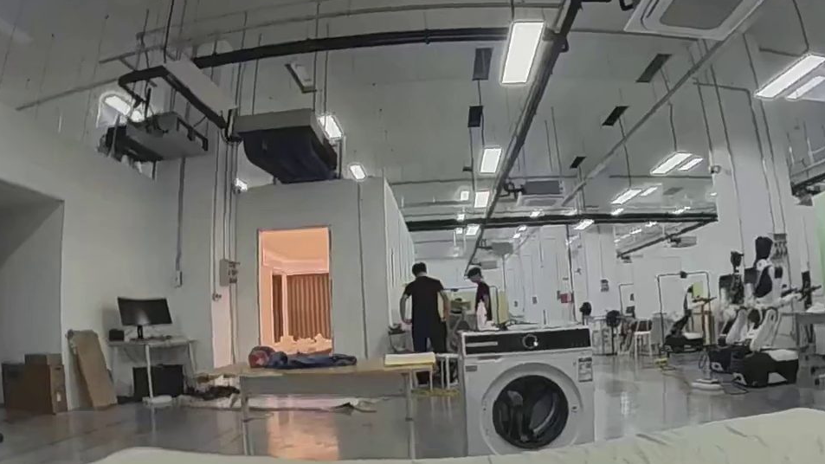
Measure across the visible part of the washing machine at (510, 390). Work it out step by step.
Physical size ≈ 60.9 cm
Endpoints: (462, 393), (594, 386)
Size in the image = √((594 - 462)² + (393 - 386)²) = 132 px
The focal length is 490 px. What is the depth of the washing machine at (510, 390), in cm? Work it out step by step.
Depth = focal length · physical size / size in the image = 490 · 60.9 / 132 = 226.1 cm
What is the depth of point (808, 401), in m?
3.400
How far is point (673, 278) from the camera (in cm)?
816.6
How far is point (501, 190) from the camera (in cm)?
847.6
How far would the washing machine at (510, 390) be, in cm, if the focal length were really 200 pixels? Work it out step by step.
Depth = focal length · physical size / size in the image = 200 · 60.9 / 132 = 92.3 cm
